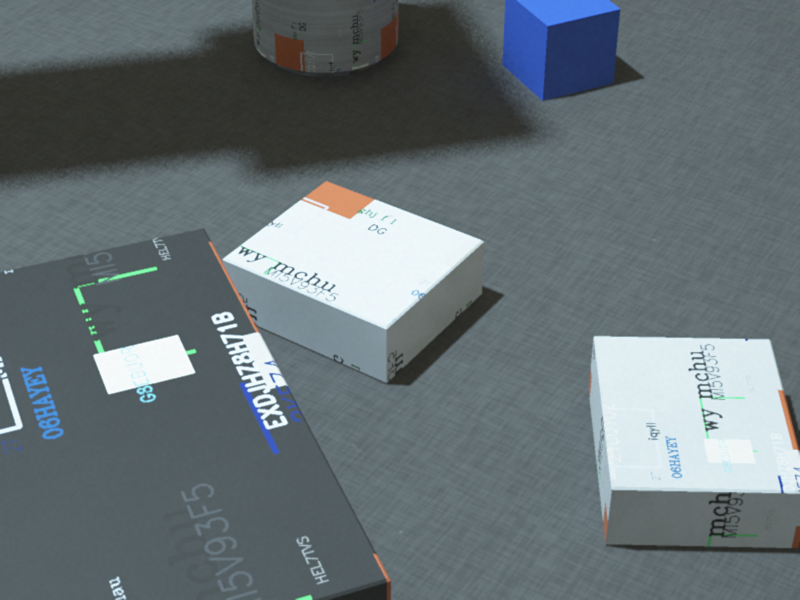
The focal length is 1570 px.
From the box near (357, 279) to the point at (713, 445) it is 0.164 meters.
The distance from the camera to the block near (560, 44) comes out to 0.804 meters.
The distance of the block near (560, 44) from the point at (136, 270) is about 0.303 meters.
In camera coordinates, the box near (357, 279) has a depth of 0.644 meters.
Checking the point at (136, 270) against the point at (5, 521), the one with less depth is the point at (5, 521).
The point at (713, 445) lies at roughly 0.566 meters from the camera.
